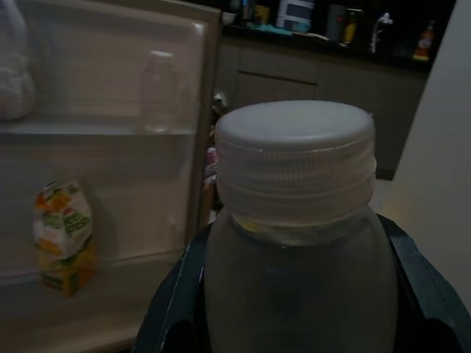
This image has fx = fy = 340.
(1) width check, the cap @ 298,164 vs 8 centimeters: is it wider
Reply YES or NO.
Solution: NO
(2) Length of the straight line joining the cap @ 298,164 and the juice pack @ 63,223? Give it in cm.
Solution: approx. 49.5 centimeters
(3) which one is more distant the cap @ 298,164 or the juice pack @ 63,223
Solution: the juice pack
